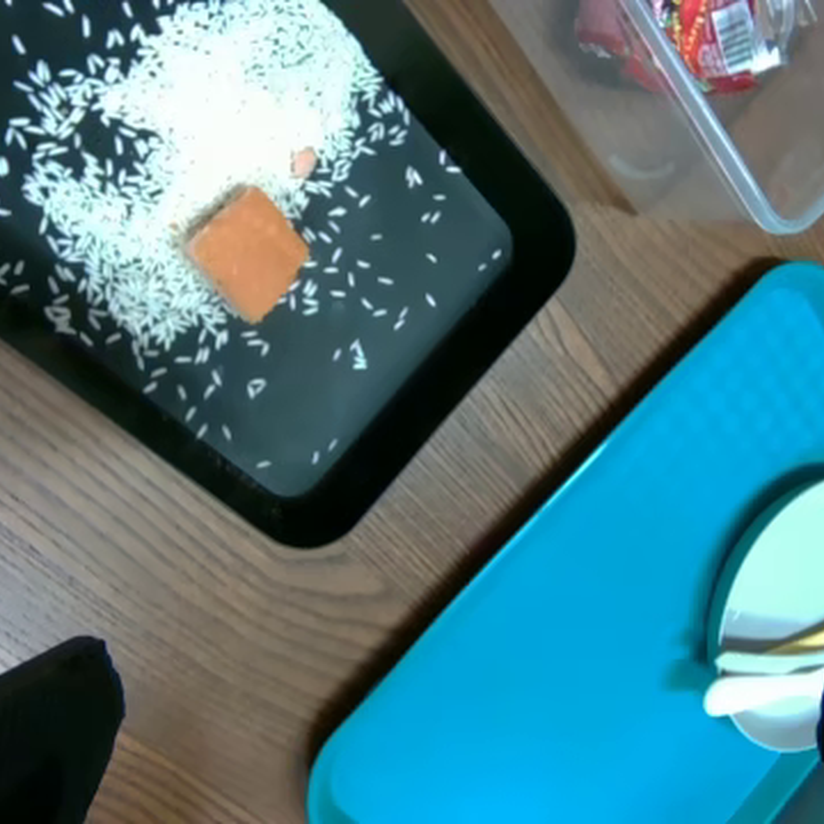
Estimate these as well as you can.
How far does the camera sit from the black tray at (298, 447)?
Answer:
0.330 m
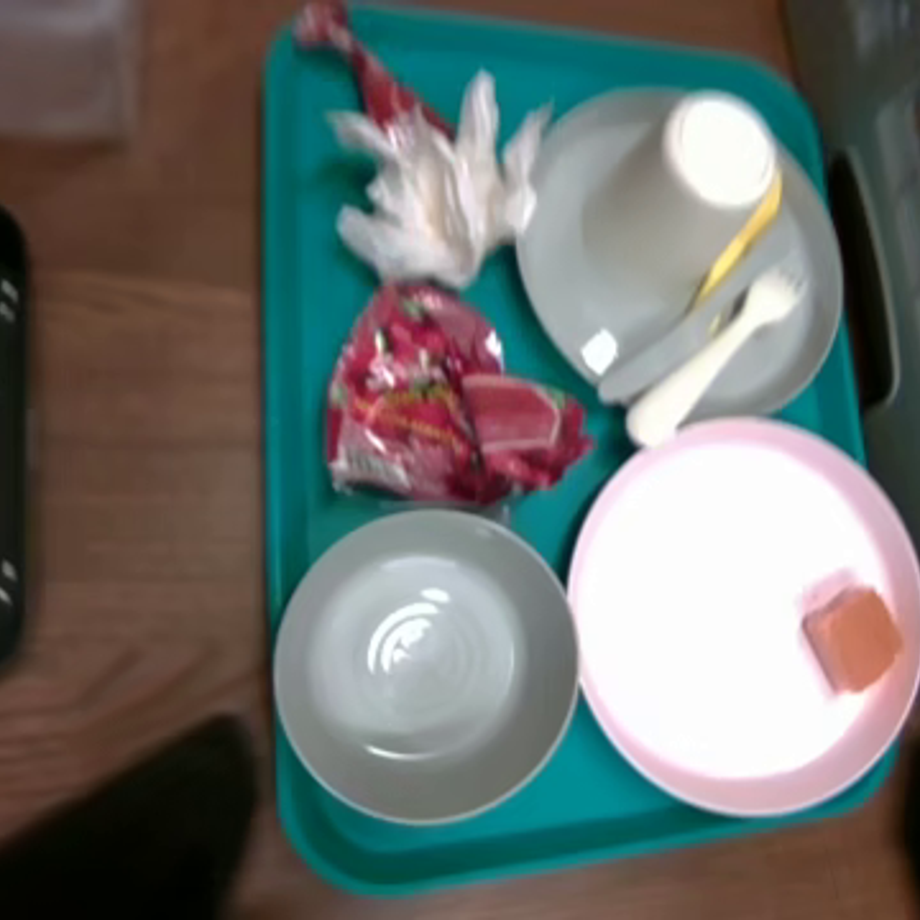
How far does the camera sit from the teal tray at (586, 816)?
Answer:
0.378 m
